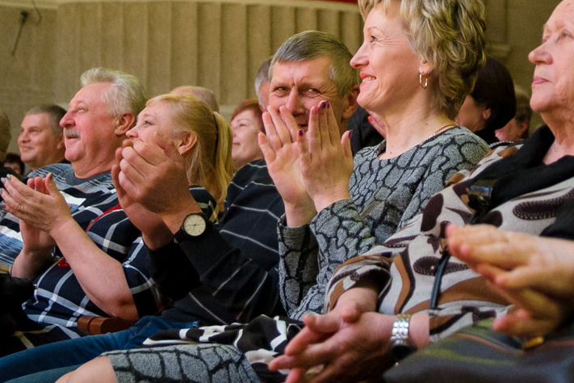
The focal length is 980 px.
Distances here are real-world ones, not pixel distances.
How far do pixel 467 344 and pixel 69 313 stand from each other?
149 centimetres

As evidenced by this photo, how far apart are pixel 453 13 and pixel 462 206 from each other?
0.65m

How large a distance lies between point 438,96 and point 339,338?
823mm

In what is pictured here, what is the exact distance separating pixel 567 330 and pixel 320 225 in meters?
0.77

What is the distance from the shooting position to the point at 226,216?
227 centimetres

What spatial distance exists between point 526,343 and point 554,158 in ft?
1.95

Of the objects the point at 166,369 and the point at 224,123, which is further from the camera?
the point at 224,123

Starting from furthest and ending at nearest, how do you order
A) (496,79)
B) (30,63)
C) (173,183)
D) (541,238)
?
(30,63) > (496,79) > (173,183) > (541,238)

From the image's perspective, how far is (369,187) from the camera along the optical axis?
2.01 metres

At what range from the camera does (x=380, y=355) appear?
4.81 feet

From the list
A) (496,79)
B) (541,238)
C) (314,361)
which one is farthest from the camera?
(496,79)

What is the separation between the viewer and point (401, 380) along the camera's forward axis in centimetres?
112

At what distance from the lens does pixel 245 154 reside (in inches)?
140

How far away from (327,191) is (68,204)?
1.11 metres

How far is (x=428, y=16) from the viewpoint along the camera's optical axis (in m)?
2.06

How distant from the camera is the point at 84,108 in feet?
9.47

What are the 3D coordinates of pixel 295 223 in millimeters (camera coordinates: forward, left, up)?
(1869, -17, -60)

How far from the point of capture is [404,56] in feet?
6.79

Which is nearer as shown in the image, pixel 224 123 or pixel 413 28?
pixel 413 28

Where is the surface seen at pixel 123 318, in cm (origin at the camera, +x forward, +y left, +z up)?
(227, 37, -29)

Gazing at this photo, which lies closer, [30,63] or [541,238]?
[541,238]

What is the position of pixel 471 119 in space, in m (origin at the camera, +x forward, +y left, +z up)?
(2.71, -0.51, 0.20)

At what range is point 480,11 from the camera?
84.5 inches
